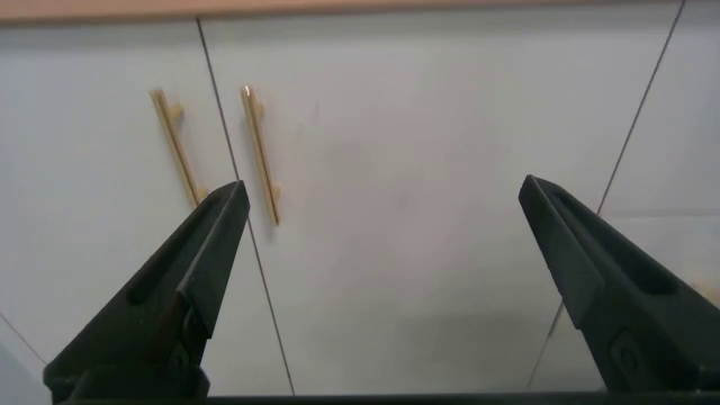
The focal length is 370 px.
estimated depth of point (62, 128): 35 centimetres
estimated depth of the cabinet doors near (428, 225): 42 centimetres
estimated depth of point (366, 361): 59 centimetres
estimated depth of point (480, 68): 31 centimetres
